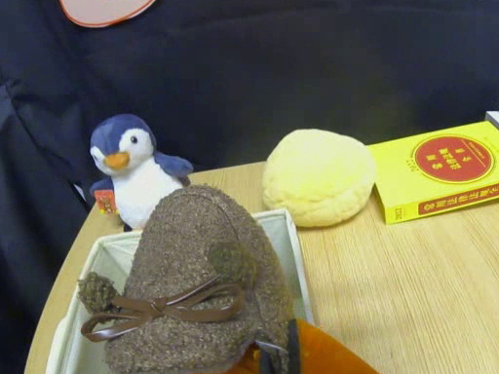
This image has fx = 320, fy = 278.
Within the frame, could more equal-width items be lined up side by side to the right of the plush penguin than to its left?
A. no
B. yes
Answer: B. yes
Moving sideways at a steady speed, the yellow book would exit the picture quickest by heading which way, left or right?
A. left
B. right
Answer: B. right
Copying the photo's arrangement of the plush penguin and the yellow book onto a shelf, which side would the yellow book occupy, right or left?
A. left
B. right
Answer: B. right
